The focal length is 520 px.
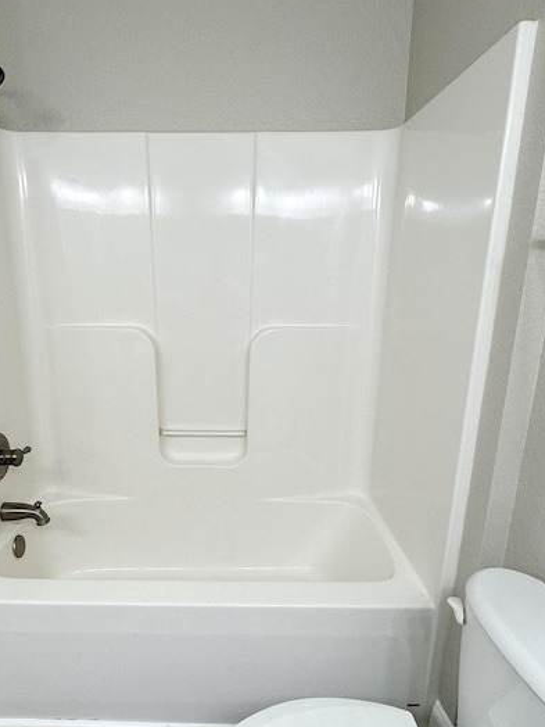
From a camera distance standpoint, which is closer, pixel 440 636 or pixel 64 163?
pixel 440 636

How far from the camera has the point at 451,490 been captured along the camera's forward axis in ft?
4.39

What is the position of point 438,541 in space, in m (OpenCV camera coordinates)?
(0.43, 0.47, 1.39)

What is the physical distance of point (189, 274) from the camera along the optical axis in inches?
77.1

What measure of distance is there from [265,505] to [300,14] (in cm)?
173

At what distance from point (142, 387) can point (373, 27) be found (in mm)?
1458

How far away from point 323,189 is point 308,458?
3.33 feet

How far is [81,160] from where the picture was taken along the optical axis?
1.85 m

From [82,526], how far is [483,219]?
5.67 ft

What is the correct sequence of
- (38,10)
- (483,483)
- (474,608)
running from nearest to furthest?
(474,608) → (483,483) → (38,10)

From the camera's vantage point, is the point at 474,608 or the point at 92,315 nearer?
the point at 474,608

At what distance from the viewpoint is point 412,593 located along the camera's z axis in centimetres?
144

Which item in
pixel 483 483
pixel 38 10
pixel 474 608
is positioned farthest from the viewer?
pixel 38 10

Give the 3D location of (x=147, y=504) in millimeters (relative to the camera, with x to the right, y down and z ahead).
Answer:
(-511, 577, 2048)

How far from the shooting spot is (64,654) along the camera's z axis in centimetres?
134

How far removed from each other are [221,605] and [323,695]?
42cm

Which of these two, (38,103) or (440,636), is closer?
(440,636)

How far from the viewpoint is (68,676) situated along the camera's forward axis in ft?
4.45

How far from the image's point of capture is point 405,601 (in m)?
1.41

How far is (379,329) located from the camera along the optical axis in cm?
203

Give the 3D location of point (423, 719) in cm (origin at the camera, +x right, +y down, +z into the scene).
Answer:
(42, 102, 147)

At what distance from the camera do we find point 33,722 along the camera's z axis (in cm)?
139

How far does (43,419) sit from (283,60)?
61.1 inches
